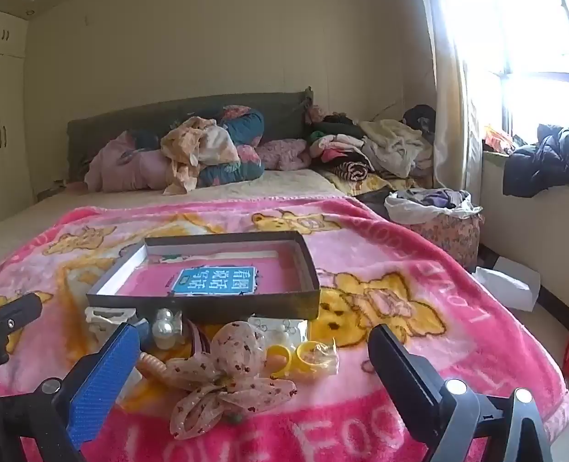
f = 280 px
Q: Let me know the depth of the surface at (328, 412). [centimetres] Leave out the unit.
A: 20.1
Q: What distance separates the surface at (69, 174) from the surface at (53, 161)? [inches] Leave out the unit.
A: 17.9
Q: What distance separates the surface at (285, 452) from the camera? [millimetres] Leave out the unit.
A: 167
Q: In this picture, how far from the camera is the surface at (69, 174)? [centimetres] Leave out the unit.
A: 194.5
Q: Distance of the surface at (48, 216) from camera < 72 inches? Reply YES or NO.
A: YES
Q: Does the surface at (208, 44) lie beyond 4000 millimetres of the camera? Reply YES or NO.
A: NO
